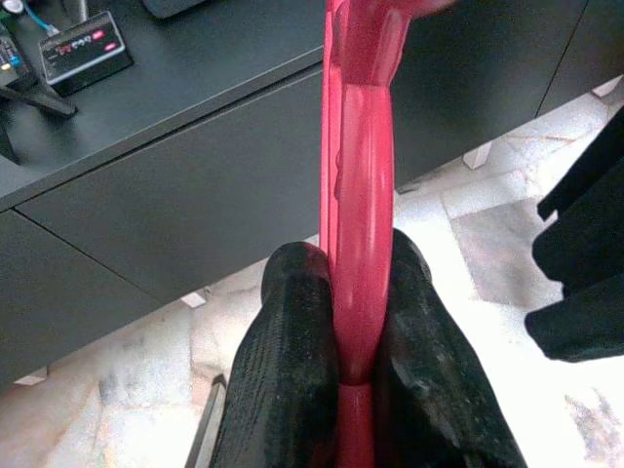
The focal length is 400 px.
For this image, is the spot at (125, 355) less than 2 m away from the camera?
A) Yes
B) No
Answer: A
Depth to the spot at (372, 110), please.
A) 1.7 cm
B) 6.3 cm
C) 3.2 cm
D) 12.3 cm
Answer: B
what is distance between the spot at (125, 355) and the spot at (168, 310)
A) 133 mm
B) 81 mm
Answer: A
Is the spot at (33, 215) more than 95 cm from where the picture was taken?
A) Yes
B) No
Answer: B
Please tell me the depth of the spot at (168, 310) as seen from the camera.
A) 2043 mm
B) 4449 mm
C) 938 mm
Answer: C
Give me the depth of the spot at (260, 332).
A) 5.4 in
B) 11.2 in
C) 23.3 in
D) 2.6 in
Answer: D
